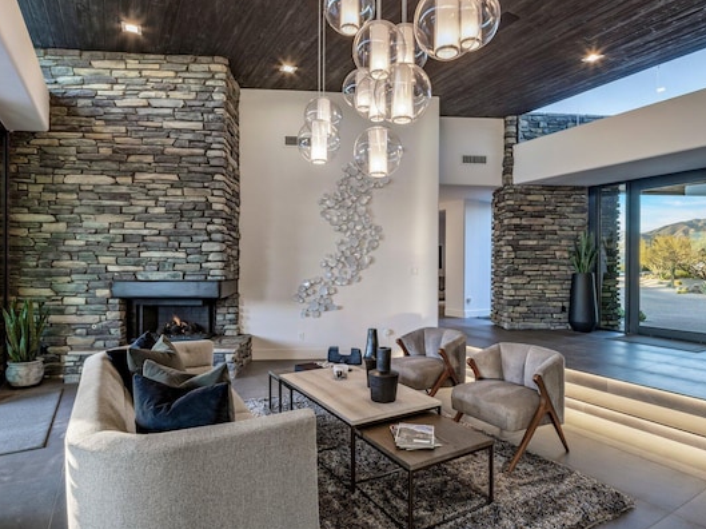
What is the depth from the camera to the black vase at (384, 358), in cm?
297.1
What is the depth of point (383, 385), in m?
2.88
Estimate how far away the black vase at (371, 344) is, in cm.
350.8
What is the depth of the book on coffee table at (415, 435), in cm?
238.5
